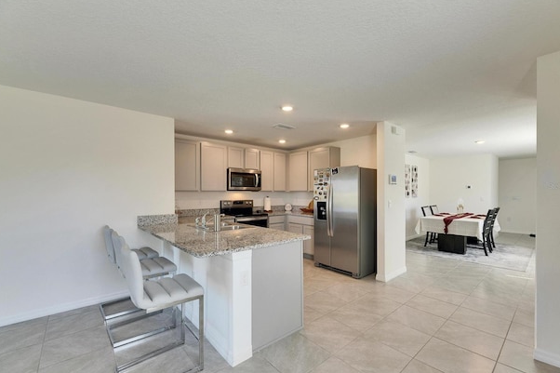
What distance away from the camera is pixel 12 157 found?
8.62 feet

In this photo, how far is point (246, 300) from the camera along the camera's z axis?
81.8 inches

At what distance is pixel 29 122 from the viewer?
2.71 meters

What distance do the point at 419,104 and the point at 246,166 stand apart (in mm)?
3277

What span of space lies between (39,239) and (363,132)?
15.6 feet

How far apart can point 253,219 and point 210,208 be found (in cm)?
89

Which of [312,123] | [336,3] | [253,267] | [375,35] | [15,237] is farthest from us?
[312,123]

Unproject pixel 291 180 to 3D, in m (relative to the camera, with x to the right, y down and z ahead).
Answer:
(0.28, -0.13, 5.83)

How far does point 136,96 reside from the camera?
2813 millimetres

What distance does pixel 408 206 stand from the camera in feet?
23.1

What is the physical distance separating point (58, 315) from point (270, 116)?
3.42 m

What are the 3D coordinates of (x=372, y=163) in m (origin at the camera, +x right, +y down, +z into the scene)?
(1.75, -0.44, 4.65)

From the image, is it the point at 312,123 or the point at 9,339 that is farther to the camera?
the point at 312,123

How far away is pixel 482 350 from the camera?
2.15 m

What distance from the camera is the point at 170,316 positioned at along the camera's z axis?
9.27 feet

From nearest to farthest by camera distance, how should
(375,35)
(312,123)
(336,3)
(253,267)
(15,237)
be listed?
(336,3) < (375,35) < (253,267) < (15,237) < (312,123)

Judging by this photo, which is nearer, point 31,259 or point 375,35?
point 375,35

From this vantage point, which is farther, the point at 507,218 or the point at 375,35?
the point at 507,218

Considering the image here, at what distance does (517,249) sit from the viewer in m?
5.71

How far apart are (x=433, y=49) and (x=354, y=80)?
68 cm

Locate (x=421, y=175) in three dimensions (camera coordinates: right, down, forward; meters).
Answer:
(4.46, -0.35, 7.73)

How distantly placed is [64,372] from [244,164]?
12.6 ft

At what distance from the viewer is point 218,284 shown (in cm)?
222
